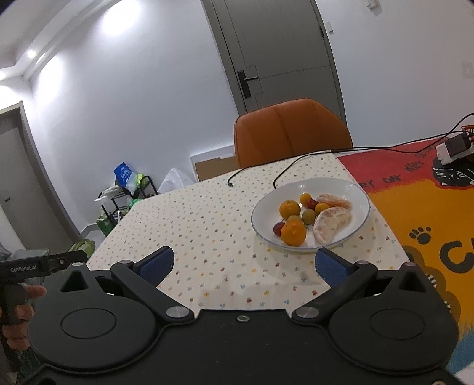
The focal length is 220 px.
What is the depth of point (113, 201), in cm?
208.1
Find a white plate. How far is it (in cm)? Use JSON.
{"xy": [265, 215], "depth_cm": 39.3}
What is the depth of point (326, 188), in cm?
40.9
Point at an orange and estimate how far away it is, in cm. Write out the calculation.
Position in the image: (293, 232)
Edge pixels: (281, 231), (306, 234)
Apparent size = sqrt((306 - 281)**2 + (234 - 231)**2) = 25 px
Real size ~ 3.8 cm
Distance = focal length * real size / apparent size = 220 * 3.8 / 25 = 33.4 cm
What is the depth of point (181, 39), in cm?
139.7
